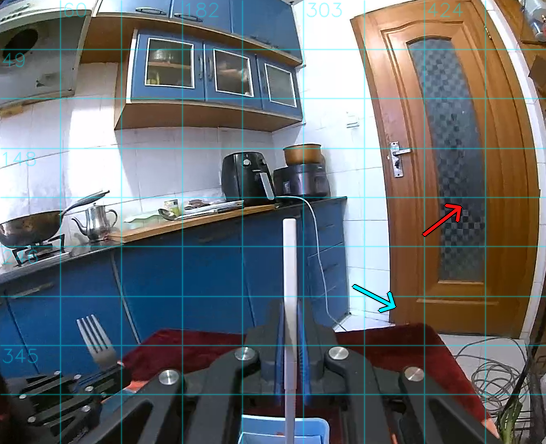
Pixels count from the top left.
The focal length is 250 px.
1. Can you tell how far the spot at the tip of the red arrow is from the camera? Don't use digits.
Ninety-three centimetres
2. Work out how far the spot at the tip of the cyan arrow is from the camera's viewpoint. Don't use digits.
One hundred twenty-three centimetres
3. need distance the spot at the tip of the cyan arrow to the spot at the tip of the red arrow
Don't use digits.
Sixty-six centimetres
